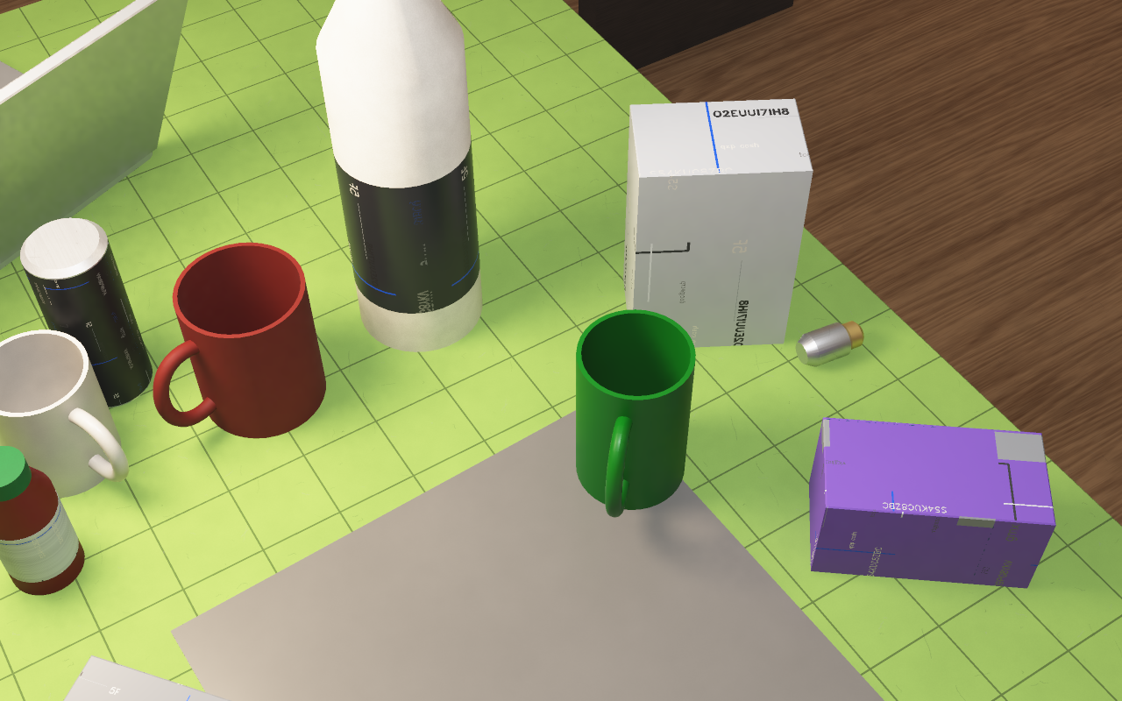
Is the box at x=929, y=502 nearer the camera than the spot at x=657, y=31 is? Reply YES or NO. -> YES.
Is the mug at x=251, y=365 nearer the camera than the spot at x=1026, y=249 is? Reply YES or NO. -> YES.
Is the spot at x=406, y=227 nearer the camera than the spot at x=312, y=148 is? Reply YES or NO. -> YES.
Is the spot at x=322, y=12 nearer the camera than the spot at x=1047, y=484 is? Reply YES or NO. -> NO.
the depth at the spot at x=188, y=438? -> I'd estimate 0.949 m.
